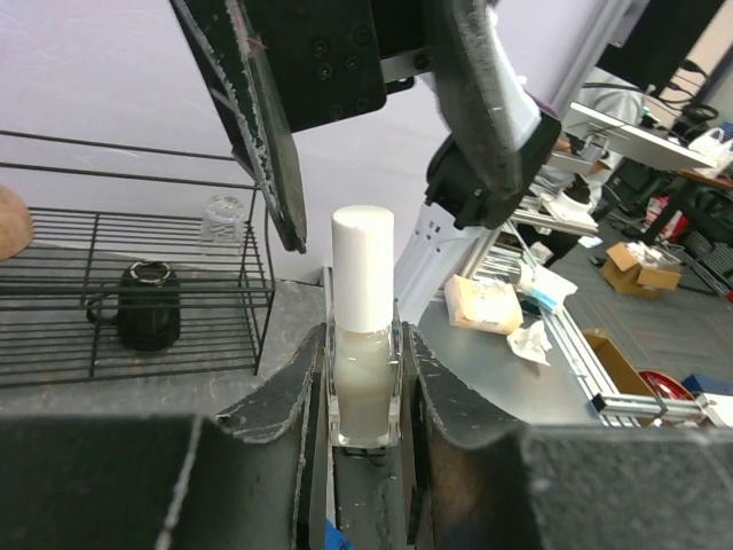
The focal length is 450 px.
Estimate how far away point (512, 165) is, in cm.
10.9
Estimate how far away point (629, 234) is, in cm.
383.0
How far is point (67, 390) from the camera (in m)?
0.558
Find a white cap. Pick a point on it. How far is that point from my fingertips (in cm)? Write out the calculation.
Where the fingertips would meet: at (368, 332), depth ≈ 14.9 cm
White cap: at (362, 229), depth ≈ 10.5 cm
Ahead = object depth - fingertip depth = 10.5 - 14.9 = -4.4 cm
Right of the fingertips ≈ -0.1 cm
Down from the fingertips ≈ -3.0 cm
Distance = √(ahead² + right² + down²) = √((-4.4)² + (-0.1)² + (-3.0)²) = 5.3 cm
